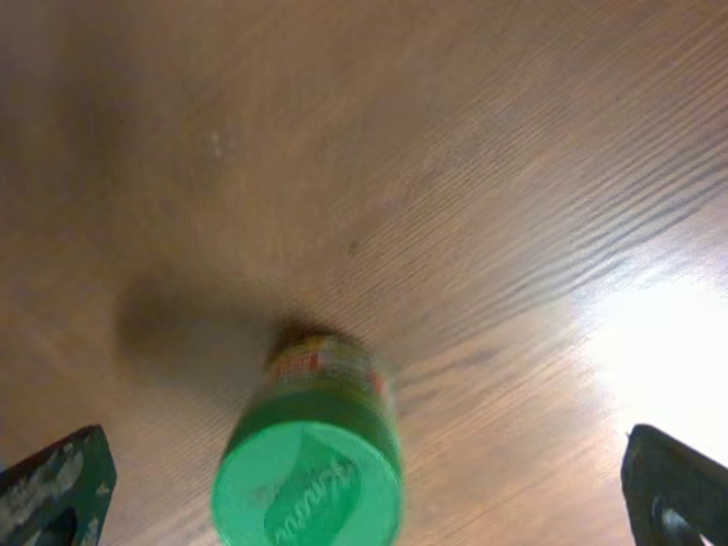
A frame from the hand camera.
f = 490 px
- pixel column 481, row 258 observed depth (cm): 23.4
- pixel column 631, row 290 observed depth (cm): 23.6
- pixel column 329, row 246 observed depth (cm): 23.4
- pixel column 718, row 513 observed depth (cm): 6.8
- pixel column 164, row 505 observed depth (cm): 26.6
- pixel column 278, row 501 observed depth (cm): 16.9
